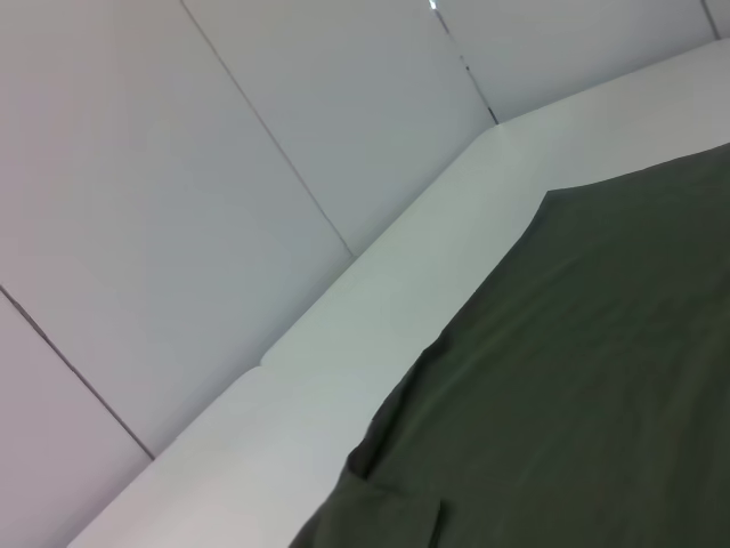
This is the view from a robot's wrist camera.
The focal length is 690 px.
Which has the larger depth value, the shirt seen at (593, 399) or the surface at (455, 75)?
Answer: The surface at (455, 75), I'd say.
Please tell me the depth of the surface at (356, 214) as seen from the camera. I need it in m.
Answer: Estimated at 1.008 m.
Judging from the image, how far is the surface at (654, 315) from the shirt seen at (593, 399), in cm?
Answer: Around 8.0 cm, point to point.
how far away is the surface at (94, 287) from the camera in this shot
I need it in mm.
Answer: Estimated at 769 mm.
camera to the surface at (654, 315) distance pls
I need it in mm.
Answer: That's 460 mm.
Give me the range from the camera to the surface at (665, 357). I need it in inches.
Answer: Roughly 16.4 in from the viewpoint.
